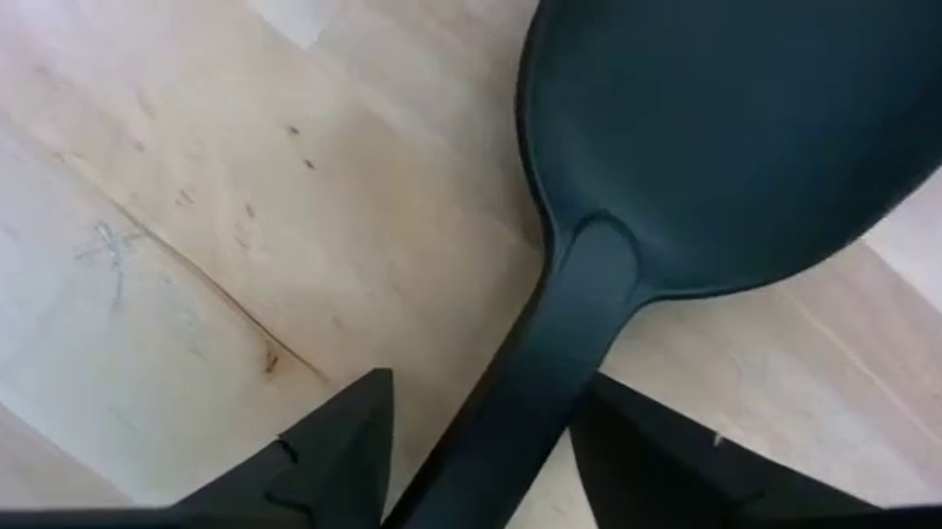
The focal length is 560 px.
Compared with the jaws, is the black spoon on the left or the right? Right, judging by the image.
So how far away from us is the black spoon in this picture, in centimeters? Roughly 9.4 centimeters.
